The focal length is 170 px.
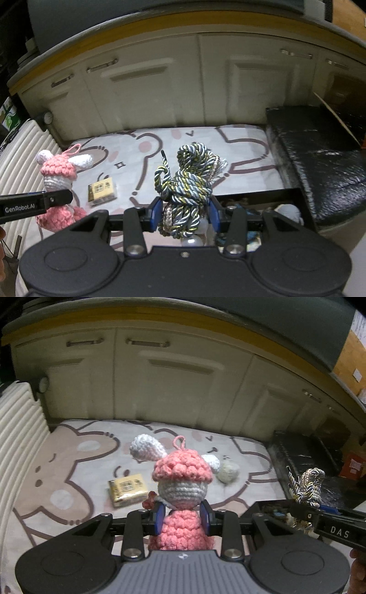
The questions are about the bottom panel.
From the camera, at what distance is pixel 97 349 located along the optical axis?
304mm

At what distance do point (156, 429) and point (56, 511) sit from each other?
347 millimetres

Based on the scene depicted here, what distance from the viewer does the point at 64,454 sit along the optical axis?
1.193 feet

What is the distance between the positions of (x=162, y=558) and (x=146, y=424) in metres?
0.470

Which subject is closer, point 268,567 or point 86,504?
point 268,567

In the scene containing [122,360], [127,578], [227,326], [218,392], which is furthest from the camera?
[218,392]

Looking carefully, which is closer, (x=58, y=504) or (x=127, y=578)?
(x=127, y=578)

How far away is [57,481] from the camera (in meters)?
0.311

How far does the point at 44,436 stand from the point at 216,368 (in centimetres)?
52.5

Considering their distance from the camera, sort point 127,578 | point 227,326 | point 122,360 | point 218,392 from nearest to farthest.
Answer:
point 127,578, point 227,326, point 122,360, point 218,392

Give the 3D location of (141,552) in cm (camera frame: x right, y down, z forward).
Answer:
(-1.7, 3.6, 6.1)

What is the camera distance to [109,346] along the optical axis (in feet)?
1.007

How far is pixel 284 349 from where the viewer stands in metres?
0.298

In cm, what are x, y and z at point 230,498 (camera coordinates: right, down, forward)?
(11.1, 8.1, 39.2)

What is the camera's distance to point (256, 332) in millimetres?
271

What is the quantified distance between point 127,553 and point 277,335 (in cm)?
46.0

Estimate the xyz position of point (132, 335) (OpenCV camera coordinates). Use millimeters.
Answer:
(-118, -294, 295)

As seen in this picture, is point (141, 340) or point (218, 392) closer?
point (141, 340)

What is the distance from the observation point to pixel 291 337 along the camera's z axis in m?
0.254

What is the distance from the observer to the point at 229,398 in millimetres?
452

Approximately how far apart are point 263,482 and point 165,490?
1.370ft

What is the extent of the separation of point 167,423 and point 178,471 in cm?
42.1

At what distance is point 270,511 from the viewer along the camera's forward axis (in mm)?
312
